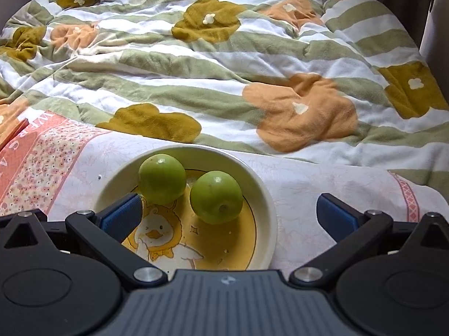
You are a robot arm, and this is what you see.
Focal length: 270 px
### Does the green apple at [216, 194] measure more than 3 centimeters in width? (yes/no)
Yes

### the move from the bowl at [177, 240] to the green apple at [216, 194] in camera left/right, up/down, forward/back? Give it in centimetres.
Right by 4.2 centimeters, up by 5.7 centimeters, back by 1.6 centimeters

